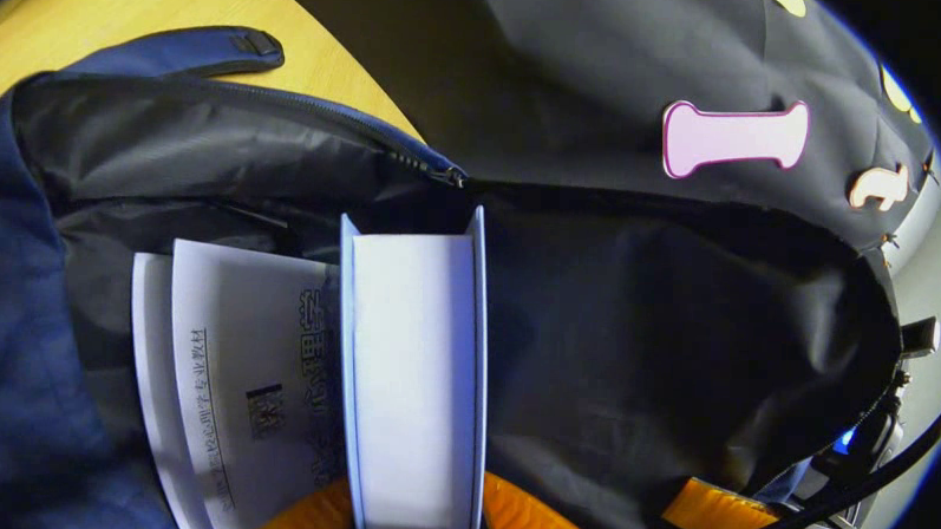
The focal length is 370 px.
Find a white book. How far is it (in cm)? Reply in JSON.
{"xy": [413, 275], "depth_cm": 9.7}
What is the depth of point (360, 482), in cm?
10.0
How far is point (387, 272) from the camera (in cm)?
9.6
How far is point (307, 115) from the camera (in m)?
0.124
